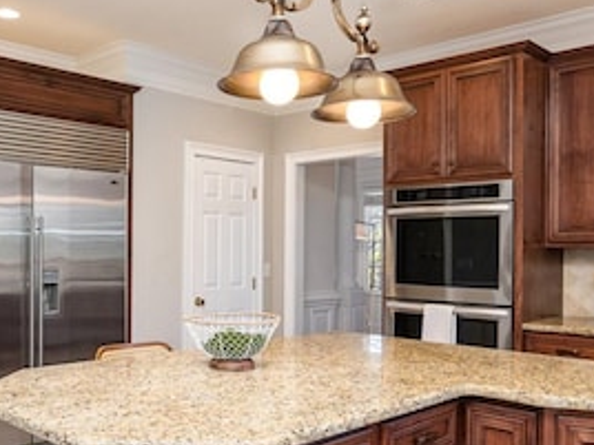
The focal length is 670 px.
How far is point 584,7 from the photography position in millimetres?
4234

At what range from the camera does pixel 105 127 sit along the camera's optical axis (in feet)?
14.1

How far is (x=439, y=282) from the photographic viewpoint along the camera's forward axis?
13.6ft

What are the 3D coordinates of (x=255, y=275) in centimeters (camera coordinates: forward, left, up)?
(551, 37, -44)

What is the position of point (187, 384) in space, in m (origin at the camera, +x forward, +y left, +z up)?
(1.84, 0.32, -0.46)

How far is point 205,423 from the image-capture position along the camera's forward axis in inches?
56.2

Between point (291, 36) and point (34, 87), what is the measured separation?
253cm

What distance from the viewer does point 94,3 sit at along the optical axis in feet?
12.1

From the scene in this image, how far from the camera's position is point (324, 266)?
6348 mm

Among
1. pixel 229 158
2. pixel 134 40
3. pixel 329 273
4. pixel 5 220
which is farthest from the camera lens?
pixel 329 273

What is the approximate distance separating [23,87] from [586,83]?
3178 mm

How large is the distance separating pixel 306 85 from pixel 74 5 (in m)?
2.28

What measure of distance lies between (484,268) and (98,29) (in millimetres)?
2737

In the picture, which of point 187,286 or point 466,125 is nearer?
point 466,125

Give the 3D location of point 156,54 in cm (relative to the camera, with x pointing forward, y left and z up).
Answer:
(464, 101, 118)

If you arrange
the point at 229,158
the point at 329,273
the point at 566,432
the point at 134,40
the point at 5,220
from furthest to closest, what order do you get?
the point at 329,273, the point at 229,158, the point at 134,40, the point at 5,220, the point at 566,432

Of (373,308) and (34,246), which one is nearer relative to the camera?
(34,246)

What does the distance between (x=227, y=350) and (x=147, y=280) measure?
8.61ft

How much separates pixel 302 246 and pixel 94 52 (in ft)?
7.71

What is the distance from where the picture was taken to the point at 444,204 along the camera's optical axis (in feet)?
13.6

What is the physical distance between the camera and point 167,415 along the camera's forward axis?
1.48m

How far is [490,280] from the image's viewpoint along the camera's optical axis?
3.96 metres
